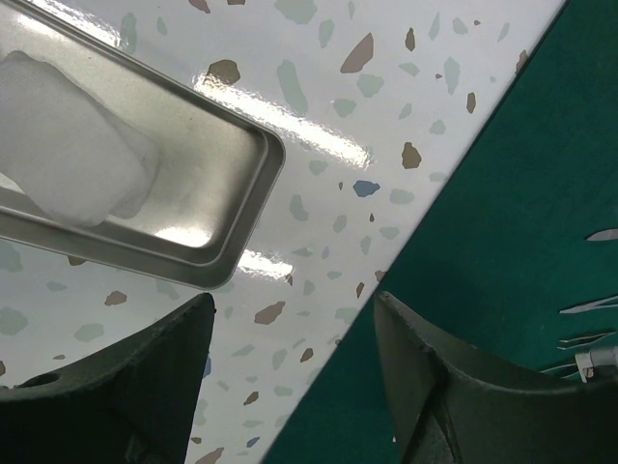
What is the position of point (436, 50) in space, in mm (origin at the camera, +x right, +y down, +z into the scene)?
(76, -115, 234)

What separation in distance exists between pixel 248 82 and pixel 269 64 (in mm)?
15

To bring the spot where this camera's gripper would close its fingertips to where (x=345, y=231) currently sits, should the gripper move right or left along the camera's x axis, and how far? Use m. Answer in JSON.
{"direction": "right", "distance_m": 0.028}

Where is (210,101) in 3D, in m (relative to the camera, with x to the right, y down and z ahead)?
(-0.053, -0.068, 0.191)

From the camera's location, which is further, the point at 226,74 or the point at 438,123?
the point at 438,123

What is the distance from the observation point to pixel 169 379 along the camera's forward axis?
100 mm

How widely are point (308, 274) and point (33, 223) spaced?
15.1cm

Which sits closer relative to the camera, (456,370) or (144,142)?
(456,370)

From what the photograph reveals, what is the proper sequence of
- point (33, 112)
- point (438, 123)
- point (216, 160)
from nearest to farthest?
point (33, 112), point (216, 160), point (438, 123)

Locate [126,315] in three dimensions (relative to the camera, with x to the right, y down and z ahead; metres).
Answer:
(-0.106, 0.045, 0.209)

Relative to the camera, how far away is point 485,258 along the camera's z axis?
312 mm

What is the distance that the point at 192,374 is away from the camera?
0.120 meters

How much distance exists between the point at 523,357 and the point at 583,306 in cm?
9.0

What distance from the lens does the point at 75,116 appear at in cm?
16.2

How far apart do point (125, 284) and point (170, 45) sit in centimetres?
12.4

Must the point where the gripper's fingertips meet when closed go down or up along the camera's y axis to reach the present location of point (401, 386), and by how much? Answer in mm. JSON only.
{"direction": "down", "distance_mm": 19}

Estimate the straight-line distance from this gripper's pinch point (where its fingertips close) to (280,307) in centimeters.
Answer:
10.4

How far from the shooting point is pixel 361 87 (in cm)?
22.2

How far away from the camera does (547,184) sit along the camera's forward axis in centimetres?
31.4

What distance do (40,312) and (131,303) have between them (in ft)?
0.140

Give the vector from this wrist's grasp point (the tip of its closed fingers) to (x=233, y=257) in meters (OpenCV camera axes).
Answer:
(-0.040, -0.011, 0.074)

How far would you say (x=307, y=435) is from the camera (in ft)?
0.971

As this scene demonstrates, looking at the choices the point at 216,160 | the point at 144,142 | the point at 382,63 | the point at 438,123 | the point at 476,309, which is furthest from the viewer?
the point at 476,309

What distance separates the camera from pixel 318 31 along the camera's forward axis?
0.201 meters

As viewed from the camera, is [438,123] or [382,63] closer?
[382,63]

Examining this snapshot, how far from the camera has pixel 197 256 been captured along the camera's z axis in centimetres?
21.5

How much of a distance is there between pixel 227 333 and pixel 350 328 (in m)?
0.091
